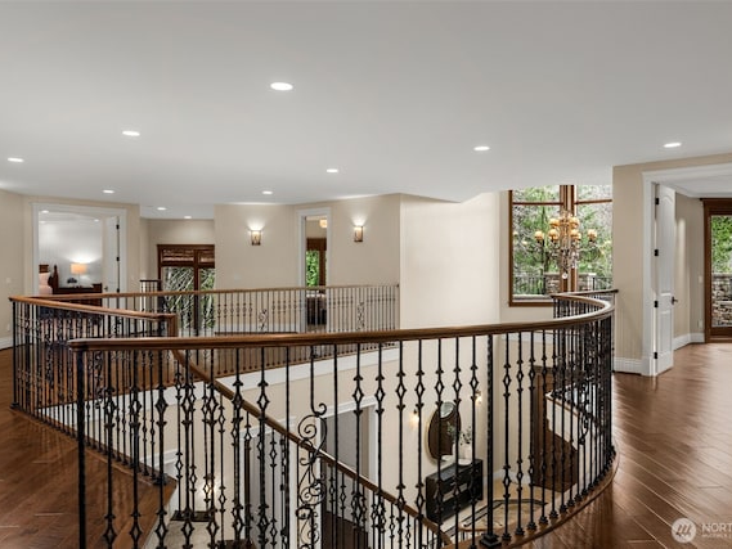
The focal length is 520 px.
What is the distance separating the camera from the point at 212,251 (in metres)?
16.0

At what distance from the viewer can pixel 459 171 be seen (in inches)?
302

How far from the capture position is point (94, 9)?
2882 millimetres

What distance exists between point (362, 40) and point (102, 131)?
3.41 m

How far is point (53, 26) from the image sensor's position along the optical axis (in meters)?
3.08

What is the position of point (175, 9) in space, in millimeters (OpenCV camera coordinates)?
(-1043, -1454, 2864)

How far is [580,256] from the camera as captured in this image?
11714 mm

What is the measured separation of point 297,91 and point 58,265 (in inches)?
559

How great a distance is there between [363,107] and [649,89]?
2.34m

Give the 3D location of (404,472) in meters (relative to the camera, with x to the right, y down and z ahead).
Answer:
(0.76, 3.89, 10.13)

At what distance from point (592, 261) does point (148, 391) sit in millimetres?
9579

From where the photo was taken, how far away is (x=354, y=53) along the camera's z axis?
3.41 m

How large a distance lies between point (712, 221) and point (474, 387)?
965 centimetres

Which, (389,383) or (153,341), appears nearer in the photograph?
(153,341)

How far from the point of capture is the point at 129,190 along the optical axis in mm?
9646

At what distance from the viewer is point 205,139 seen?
5.71 meters

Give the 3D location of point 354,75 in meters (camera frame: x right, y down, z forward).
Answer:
(-0.08, -1.46, 3.80)

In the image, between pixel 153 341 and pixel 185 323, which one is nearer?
pixel 153 341

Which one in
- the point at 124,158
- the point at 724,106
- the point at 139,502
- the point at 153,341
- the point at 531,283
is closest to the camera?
the point at 153,341

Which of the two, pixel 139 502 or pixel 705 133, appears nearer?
pixel 139 502

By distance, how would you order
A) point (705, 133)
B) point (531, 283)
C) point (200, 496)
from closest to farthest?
point (705, 133), point (200, 496), point (531, 283)

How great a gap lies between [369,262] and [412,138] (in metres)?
4.97

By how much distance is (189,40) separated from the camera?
324 cm
